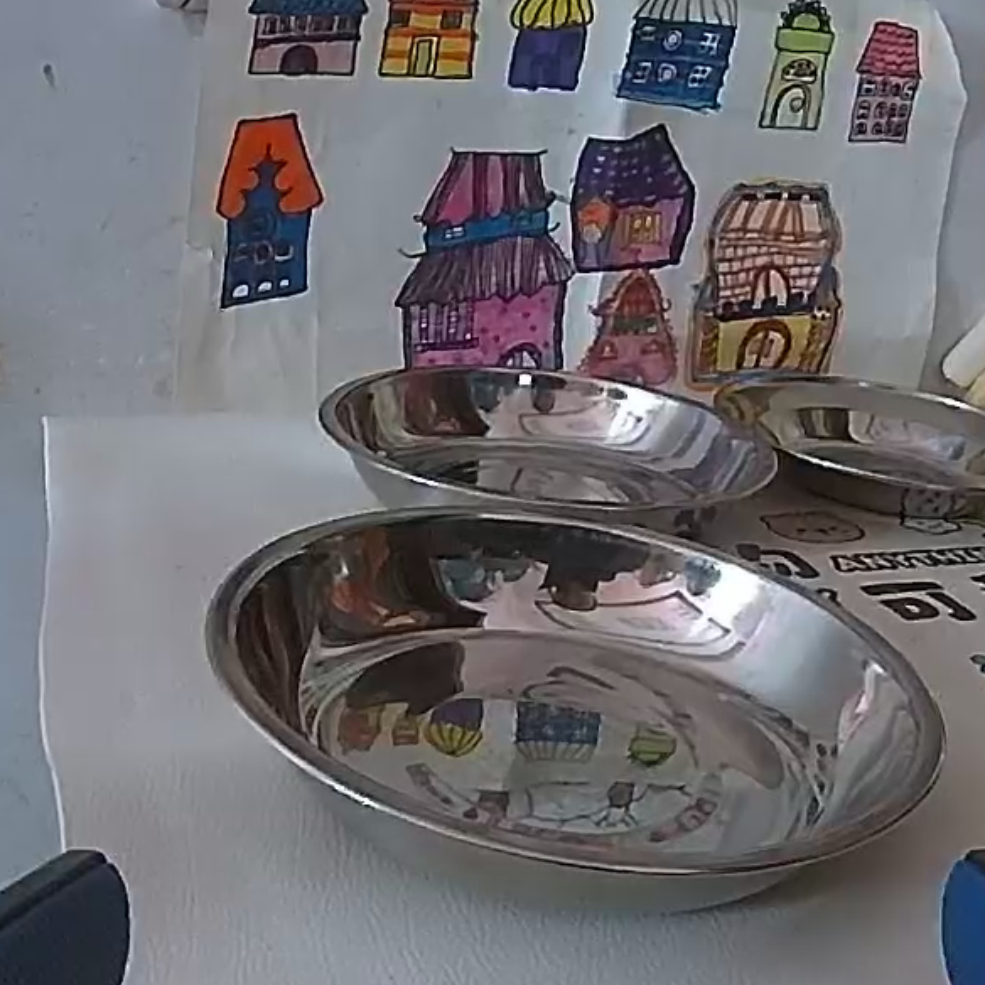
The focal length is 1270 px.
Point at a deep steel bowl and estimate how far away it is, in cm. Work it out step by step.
Location: (638, 457)
Edges: (323, 425), (775, 467)
Span in the image = sqrt((775 - 323)^2 + (467 - 425)^2) = 454 px
True span: about 15.9 cm
Depth = focal length * true span / span in the image = 1270 * 15.9 / 454 = 44.5 cm
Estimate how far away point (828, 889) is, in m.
0.253
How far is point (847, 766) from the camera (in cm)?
27.1
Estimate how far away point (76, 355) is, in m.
0.495
